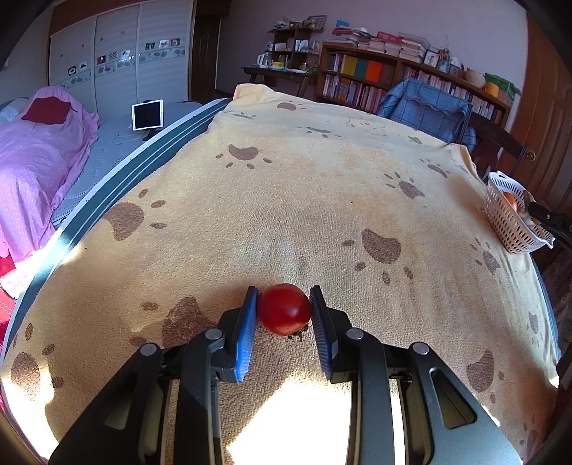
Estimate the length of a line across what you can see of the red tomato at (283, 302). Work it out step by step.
Real size ≈ 2.8 cm
Edge pixels: (281, 283), (287, 336)
Size in the image = √((287 - 281)² + (336 - 283)²) = 53 px
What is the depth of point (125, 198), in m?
0.17
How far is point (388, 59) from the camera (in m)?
1.09
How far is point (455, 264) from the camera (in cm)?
18.7
